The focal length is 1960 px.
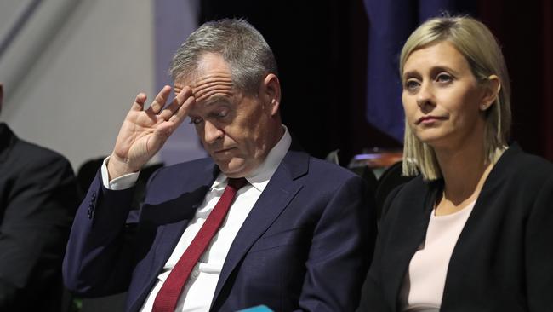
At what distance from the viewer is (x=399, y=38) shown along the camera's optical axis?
305 inches

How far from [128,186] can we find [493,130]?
4.77ft

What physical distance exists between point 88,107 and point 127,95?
1.18ft

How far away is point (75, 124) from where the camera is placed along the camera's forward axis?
10.9 meters

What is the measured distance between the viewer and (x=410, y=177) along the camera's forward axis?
632 centimetres

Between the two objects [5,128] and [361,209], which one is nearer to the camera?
[361,209]

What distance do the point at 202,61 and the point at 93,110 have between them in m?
4.96

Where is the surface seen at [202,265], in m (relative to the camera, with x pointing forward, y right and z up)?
(5.77, -0.22, -0.32)

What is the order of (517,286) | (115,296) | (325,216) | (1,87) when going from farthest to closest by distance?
(1,87) → (115,296) → (325,216) → (517,286)

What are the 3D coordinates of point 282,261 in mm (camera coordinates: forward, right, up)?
(5449, 18, -292)

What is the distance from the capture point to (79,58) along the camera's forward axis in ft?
35.3

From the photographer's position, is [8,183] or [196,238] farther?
[8,183]

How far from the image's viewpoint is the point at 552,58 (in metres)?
7.80

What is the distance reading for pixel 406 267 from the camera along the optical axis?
5098 millimetres

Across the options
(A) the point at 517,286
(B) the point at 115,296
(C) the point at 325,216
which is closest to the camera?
(A) the point at 517,286

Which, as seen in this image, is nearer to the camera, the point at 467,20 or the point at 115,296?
the point at 467,20

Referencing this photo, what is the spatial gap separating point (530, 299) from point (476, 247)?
8.7 inches

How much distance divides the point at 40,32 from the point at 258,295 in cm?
562

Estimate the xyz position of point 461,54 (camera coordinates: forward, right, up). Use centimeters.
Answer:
(499, 47, 26)

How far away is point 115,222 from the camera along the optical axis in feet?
20.0

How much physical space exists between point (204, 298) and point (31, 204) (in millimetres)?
1707

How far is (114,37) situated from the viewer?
34.8 ft

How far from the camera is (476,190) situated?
5004 mm
